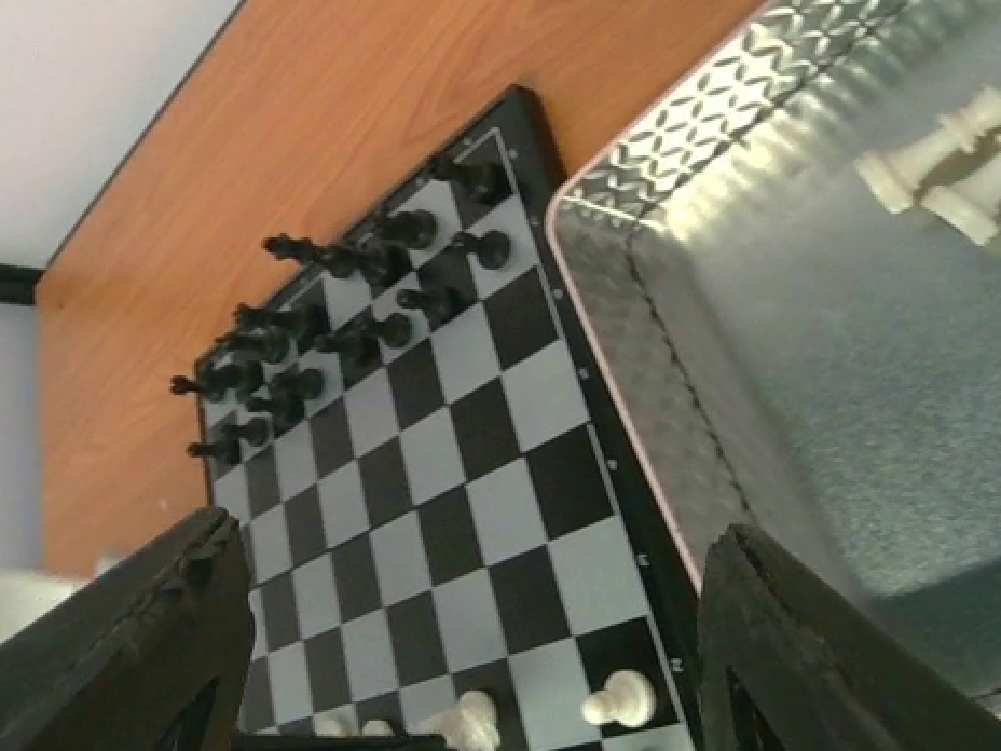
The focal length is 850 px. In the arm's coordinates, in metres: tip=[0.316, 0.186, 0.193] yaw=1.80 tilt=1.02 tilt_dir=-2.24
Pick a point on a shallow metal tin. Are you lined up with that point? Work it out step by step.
Shallow metal tin: at (930, 406)
Going straight down, the gripper lands at: (989, 510)
Gap right in the image ≈ -0.010 m
Gap up in the image ≈ 0.027 m
Image right, in the arm's axes = (cos(yaw), sin(yaw)) = (cos(1.80), sin(1.80)) = (-0.227, 0.974)
Image up, in the arm's axes = (-sin(yaw), cos(yaw)) = (-0.974, -0.227)
Move = gap right * image right + gap up * image up = -0.010 * (-0.227, 0.974) + 0.027 * (-0.974, -0.227) = (-0.024, -0.016) m
New position = tip + move = (0.316, 0.186) + (-0.024, -0.016) = (0.292, 0.170) m
Length of the move = sqrt((-0.024)^2 + (-0.016)^2) = 0.029 m
Lined up (within 0.02 m)? 0.029 >= 0.02, so no
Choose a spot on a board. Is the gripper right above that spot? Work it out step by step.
Board: at (456, 531)
Going straight down, the gripper lands at: (989, 510)
Gap right in the image ≈ -0.182 m
Gap up in the image ≈ -0.011 m
Image right, in the arm's axes = (cos(yaw), sin(yaw)) = (cos(1.80), sin(1.80)) = (-0.227, 0.974)
Image up, in the arm's axes = (-sin(yaw), cos(yaw)) = (-0.974, -0.227)
Move = gap right * image right + gap up * image up = -0.182 * (-0.227, 0.974) + (-0.011) * (-0.974, -0.227) = (0.052, -0.175) m
New position = tip + move = (0.316, 0.186) + (0.052, -0.175) = (0.368, 0.011) m
Length of the move = sqrt(0.052^2 + (-0.175)^2) = 0.183 m
Lined up (within 0.02 m)? 0.183 >= 0.02, so no
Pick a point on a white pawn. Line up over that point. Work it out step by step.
White pawn: at (624, 702)
Going straight down, the gripper lands at: (989, 510)
Gap right in the image ≈ -0.100 m
Gap up in the image ≈ -0.057 m
Image right, in the arm's axes = (cos(yaw), sin(yaw)) = (cos(1.80), sin(1.80)) = (-0.227, 0.974)
Image up, in the arm's axes = (-sin(yaw), cos(yaw)) = (-0.974, -0.227)
Move = gap right * image right + gap up * image up = -0.100 * (-0.227, 0.974) + (-0.057) * (-0.974, -0.227) = (0.078, -0.084) m
New position = tip + move = (0.316, 0.186) + (0.078, -0.084) = (0.394, 0.102) m
Length of the move = sqrt(0.078^2 + (-0.084)^2) = 0.115 m
Lined up to begin with (within 0.02 m)? 0.115 >= 0.02, so no
